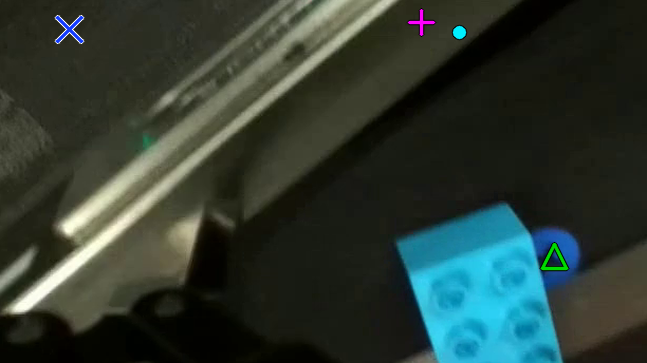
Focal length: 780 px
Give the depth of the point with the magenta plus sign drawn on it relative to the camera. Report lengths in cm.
Roughly 12.1 cm.
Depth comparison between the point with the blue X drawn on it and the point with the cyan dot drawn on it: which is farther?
The point with the blue X drawn on it.
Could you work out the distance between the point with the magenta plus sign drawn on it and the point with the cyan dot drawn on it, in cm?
Roughly 0.7 cm.
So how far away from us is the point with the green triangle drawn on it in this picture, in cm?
Roughly 22.2 cm.
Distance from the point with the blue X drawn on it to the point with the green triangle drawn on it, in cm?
Roughly 85.7 cm.
